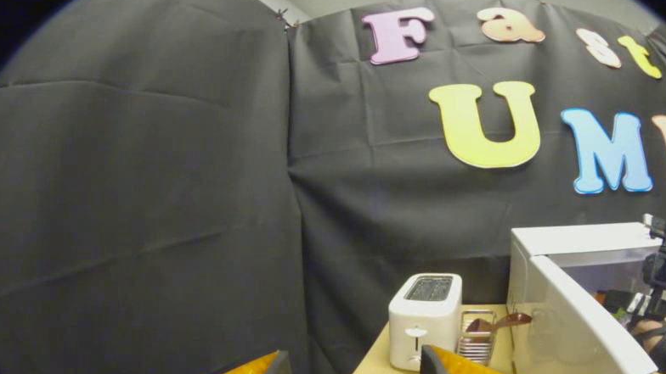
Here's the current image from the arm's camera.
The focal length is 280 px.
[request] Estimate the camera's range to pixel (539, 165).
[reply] 654 mm
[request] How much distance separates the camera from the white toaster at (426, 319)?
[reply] 411 mm
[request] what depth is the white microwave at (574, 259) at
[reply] 319 mm
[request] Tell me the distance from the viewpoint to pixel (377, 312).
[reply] 819 mm
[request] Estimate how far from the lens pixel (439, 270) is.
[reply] 745 mm
